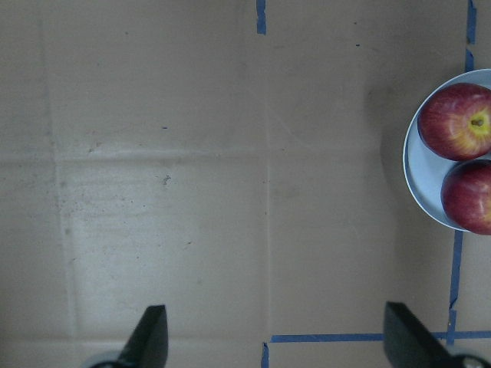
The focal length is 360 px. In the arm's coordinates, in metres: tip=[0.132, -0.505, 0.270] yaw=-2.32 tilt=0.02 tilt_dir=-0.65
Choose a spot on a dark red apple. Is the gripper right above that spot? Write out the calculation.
Dark red apple: at (454, 120)
Going straight down, the gripper lands at: (259, 215)
Offset right in the image ≈ 0.186 m
Offset up in the image ≈ 0.101 m
Image right, in the arm's axes = (cos(yaw), sin(yaw)) = (cos(-2.32), sin(-2.32)) = (-0.681, -0.732)
Image up, in the arm's axes = (-sin(yaw), cos(yaw)) = (0.732, -0.681)
Move = offset right × image right + offset up × image up = 0.186 × (-0.681, -0.732) + 0.101 × (0.732, -0.681) = (-0.053, -0.205) m
Goal = tip + move = (0.132, -0.505) + (-0.053, -0.205) = (0.079, -0.710) m
Distance to move = √((-0.053)² + (-0.205)²) = 0.212 m
Lined up (within 0.02 m)? 0.212 ≥ 0.02, so no
